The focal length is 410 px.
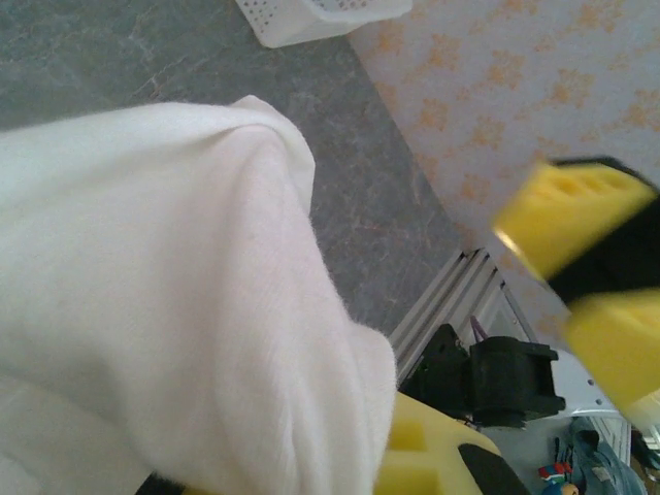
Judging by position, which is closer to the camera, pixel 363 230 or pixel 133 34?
pixel 133 34

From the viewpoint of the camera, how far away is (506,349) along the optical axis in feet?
1.326

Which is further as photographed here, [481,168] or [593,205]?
[481,168]

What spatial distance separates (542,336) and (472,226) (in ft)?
0.782

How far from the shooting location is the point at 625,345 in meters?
0.114

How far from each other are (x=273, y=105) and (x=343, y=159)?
114mm

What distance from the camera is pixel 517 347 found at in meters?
0.403

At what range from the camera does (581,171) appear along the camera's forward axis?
0.528 ft

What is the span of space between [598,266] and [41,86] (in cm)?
39.2

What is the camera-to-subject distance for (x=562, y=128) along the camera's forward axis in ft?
1.878

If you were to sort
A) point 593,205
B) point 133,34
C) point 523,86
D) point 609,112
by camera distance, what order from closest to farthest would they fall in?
point 593,205 < point 133,34 < point 609,112 < point 523,86

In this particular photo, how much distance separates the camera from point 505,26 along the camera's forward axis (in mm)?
557

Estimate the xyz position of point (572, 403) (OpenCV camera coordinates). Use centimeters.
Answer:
(23.6, 14.8, 38.3)

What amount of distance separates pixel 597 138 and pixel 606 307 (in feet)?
1.818

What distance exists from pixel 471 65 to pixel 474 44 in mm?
28

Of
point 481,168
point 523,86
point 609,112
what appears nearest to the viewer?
point 609,112

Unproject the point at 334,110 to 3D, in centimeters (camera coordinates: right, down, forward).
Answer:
(1.3, -18.7, 55.2)

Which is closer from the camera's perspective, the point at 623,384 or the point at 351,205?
the point at 623,384

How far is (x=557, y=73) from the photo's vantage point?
1.795 ft

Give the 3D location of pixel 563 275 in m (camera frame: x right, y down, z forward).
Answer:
(0.111, 0.013, 0.186)

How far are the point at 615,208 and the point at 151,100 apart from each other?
1.209 feet

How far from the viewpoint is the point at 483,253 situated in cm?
71.2

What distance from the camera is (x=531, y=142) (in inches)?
23.72
